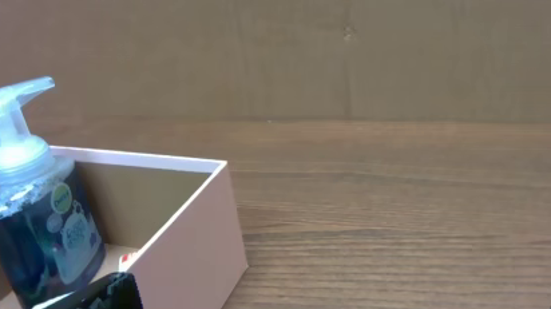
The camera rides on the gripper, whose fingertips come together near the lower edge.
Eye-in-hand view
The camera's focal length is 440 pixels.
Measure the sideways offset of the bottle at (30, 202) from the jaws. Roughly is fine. 22 centimetres left.
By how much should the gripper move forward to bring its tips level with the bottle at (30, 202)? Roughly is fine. 19 centimetres.
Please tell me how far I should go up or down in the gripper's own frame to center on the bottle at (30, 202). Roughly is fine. 10 centimetres down.
